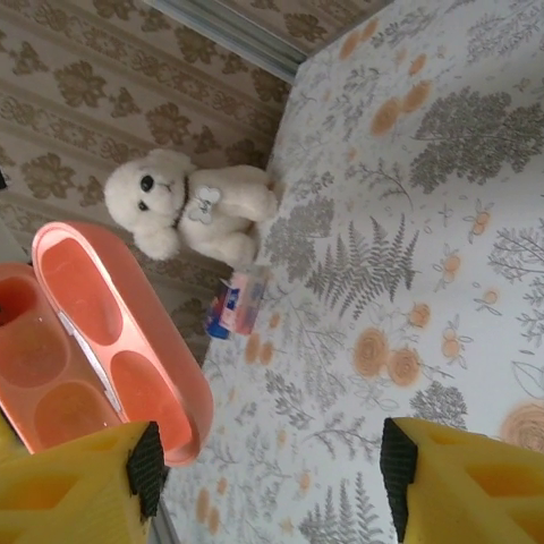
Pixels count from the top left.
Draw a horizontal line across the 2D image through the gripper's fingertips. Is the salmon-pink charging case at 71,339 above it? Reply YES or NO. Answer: YES.
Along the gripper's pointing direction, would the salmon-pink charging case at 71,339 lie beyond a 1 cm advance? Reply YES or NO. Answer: YES
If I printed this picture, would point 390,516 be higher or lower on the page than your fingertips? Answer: Point 390,516 is lower in the picture.
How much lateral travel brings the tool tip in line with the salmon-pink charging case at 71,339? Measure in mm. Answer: About 48 mm to the left, I think.
